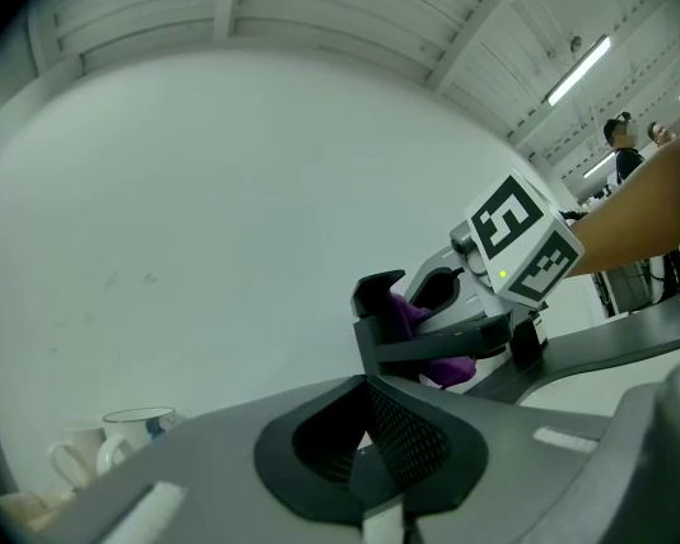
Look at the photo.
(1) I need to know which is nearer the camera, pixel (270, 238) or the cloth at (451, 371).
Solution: the cloth at (451, 371)
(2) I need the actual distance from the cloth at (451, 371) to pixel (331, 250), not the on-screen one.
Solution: 226 millimeters
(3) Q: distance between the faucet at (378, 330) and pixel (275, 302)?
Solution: 133 millimeters
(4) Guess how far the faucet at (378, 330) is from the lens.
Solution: 178 millimeters
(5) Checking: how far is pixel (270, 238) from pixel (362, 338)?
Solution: 185 millimeters
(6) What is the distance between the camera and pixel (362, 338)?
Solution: 191 millimeters
